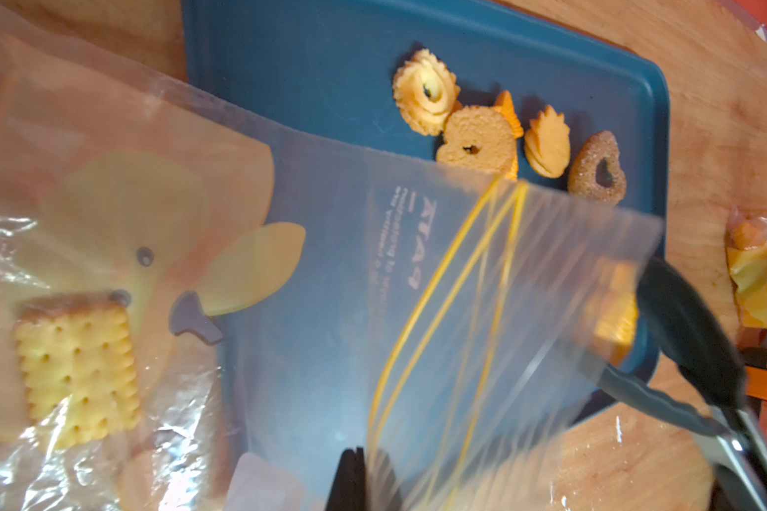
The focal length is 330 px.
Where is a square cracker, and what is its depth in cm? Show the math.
Location: (78, 371)
Opposite edges: (67, 307), (91, 440)
Apparent span = √((91 - 67)² + (440 - 307)²) = 135 px
Real span ≈ 4.9 cm
Distance from the camera = focal length × real span / apparent span = 330 × 4.9 / 135 = 12.0 cm
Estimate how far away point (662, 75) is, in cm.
29.2
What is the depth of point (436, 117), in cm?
18.4
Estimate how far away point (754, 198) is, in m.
0.451
